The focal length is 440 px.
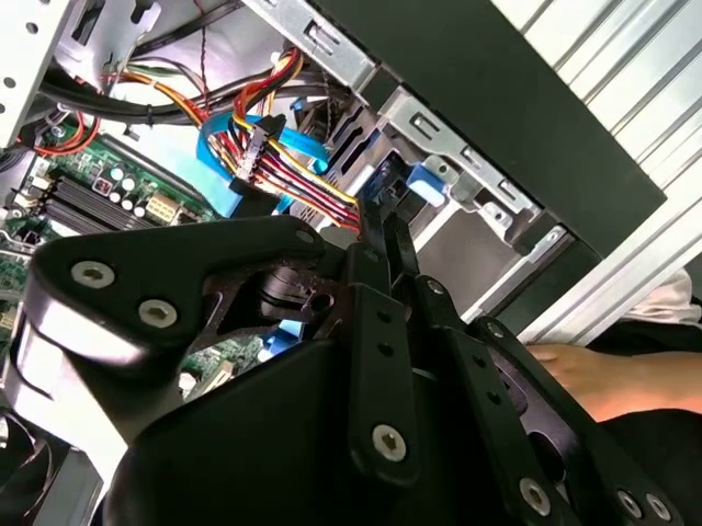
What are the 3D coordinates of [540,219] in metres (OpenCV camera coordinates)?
(0.081, -0.018, 0.184)

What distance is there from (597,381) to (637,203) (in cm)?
32.3

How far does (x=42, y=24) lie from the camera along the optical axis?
13.4cm

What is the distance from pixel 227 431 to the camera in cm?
6.2

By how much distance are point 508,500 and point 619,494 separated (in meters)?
0.033

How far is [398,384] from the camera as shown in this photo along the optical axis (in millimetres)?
76

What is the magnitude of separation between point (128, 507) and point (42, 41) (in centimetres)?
15.0

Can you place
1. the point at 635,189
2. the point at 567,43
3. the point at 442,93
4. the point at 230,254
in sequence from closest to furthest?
the point at 230,254
the point at 442,93
the point at 635,189
the point at 567,43

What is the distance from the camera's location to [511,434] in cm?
7.8

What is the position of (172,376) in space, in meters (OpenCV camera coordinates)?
(-0.030, 0.019, 0.073)

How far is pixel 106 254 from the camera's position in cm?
7.4

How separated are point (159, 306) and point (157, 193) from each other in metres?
0.269

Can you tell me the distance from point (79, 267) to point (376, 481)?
56mm

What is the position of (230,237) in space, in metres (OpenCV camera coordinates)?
(-0.026, -0.005, 0.096)

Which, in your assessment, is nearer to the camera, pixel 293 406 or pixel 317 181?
pixel 293 406

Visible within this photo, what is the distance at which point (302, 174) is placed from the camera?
15.7 centimetres

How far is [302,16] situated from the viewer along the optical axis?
0.446ft

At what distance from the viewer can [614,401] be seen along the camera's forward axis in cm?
43.7

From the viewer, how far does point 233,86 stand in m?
0.242

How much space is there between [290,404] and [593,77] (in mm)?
363

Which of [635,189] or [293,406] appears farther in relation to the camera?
[635,189]

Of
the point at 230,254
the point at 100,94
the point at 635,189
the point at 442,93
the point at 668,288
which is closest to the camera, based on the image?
the point at 230,254

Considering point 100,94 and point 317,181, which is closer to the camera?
point 317,181
